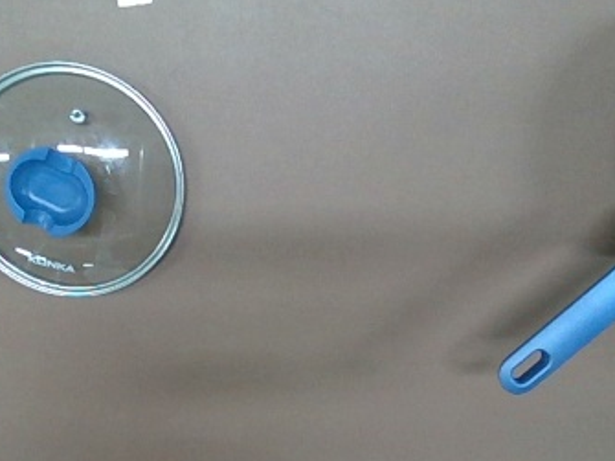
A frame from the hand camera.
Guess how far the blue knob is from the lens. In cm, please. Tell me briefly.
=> The distance between the lens and the blue knob is 47.4 cm.
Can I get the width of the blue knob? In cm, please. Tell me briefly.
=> Measured across, the blue knob comes to 5.9 cm.
